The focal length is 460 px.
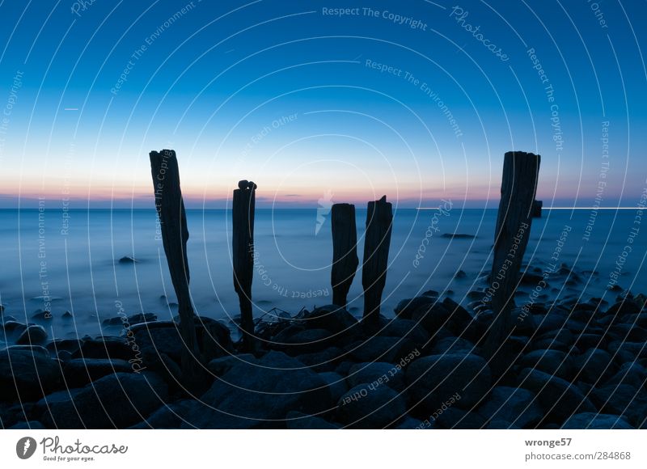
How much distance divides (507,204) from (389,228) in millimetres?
2638

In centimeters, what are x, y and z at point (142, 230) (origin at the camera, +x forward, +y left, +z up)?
(4866, 1910, 47)

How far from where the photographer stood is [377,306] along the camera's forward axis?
8.73 meters

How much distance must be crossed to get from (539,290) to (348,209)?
30.3ft

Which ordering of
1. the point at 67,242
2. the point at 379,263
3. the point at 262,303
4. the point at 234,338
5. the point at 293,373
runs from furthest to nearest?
the point at 67,242 → the point at 262,303 → the point at 234,338 → the point at 379,263 → the point at 293,373

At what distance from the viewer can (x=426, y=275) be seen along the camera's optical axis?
18031 millimetres

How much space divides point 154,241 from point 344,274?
23.9 metres

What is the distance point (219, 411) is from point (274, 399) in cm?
67

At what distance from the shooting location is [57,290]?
48.9ft

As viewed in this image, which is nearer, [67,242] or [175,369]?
[175,369]

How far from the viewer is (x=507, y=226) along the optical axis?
20.7ft

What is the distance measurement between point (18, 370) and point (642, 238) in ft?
116

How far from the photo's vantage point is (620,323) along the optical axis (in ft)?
33.2

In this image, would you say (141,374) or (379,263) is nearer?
(141,374)

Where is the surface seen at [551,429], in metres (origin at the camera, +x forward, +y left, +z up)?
(5.07, -2.51, -2.15)

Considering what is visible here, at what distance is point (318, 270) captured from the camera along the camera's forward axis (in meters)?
19.6

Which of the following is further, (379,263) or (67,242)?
(67,242)

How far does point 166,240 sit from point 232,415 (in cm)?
248

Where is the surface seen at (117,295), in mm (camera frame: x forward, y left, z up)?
(14383, 6430, -1907)

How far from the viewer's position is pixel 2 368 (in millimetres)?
6348

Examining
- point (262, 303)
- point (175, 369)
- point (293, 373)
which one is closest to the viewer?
point (293, 373)

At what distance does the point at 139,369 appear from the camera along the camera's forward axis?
6.92m

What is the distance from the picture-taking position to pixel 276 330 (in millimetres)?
9539
